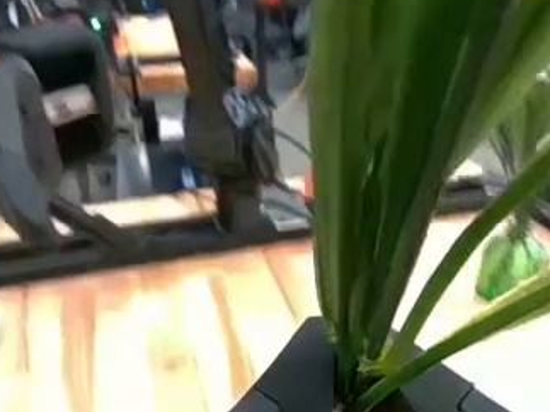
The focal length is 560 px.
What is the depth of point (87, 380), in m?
0.463
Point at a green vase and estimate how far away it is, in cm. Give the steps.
Position in the image: (515, 254)
Edges: (477, 277), (537, 241)
Size in the image = √((537 - 477)² + (277 - 241)²) = 70 px
Real size ≈ 6.6 cm
Distance from the camera = focal length × real size / size in the image = 560 × 6.6 / 70 = 52.8 cm
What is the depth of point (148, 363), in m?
0.482
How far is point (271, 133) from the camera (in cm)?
61.4
